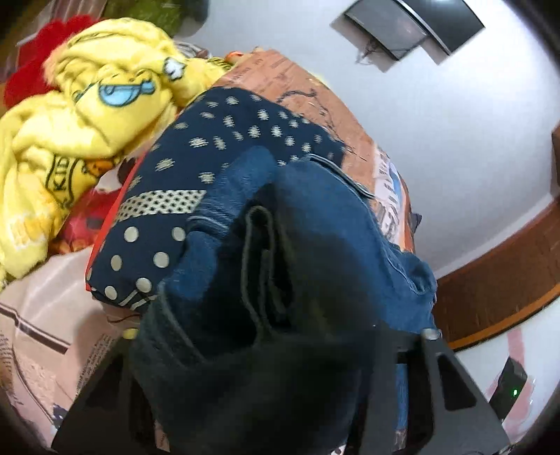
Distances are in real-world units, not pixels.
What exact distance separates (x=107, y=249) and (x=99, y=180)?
0.468 ft

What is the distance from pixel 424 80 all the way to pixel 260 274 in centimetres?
141.4

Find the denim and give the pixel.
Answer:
(315,224)

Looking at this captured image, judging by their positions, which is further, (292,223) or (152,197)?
(292,223)

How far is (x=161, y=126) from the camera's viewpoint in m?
0.240

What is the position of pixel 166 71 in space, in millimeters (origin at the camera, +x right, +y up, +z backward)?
(-148, 200, -196)

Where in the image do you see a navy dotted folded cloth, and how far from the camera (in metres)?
(196, 168), 0.127 metres

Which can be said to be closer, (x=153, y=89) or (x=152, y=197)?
(x=152, y=197)

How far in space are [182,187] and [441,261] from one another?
238.4cm

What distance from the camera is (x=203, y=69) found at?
0.924ft

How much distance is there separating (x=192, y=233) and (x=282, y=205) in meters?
0.056

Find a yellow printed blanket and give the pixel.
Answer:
(88,105)

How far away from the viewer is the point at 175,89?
0.235 metres

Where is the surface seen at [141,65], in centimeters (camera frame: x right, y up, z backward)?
(-18.0, 20.7, -17.5)

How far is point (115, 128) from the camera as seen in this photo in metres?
0.156

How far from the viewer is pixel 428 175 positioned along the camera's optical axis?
1.234 m

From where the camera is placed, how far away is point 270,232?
127mm

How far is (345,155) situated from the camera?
1.609ft

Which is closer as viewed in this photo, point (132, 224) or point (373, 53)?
point (132, 224)

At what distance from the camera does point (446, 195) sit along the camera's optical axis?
4.188 ft
